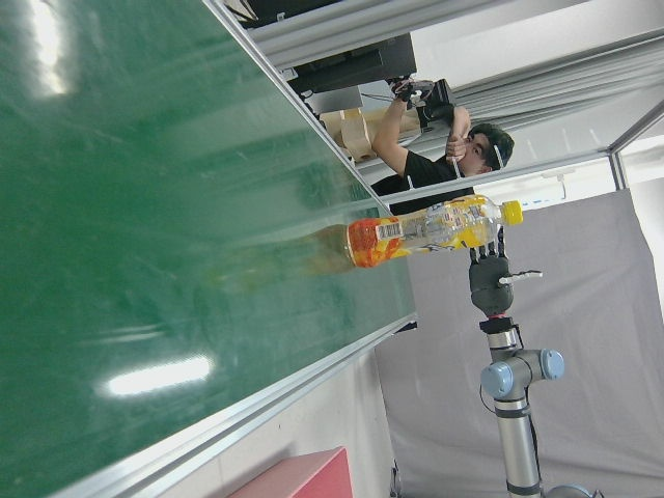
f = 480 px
Q: How much distance separates the camera from the spot at (x=326, y=246)?
A: roughly 50.5 cm
Q: How much distance separates the camera from the spot at (x=338, y=425)?
A: roughly 111.0 cm
Q: How much distance separates the camera from the spot at (x=626, y=445)?
A: roughly 148.8 cm
Q: How much distance separates the camera from the spot at (x=496, y=332)?
A: roughly 127.5 cm
Q: How much distance separates the camera from the spot at (x=115, y=293)?
A: roughly 17.5 cm
Q: How much distance separates the camera from the spot at (x=171, y=18)?
A: roughly 26.2 cm
Q: How much distance lies between the spot at (x=626, y=445) and the spot at (x=326, y=246), point to point?
A: roughly 148.1 cm
